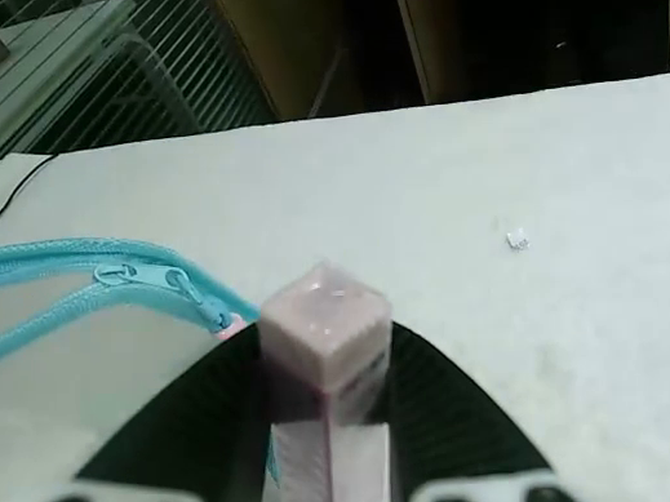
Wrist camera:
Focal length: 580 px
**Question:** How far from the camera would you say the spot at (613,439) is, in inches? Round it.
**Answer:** about 11 in

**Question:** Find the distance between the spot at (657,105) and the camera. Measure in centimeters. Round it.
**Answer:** about 41 cm

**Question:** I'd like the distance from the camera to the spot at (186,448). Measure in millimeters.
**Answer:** about 91 mm

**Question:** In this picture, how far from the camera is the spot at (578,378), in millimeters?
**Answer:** about 302 mm

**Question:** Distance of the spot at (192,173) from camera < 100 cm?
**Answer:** yes

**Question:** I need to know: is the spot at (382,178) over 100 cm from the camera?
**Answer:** no

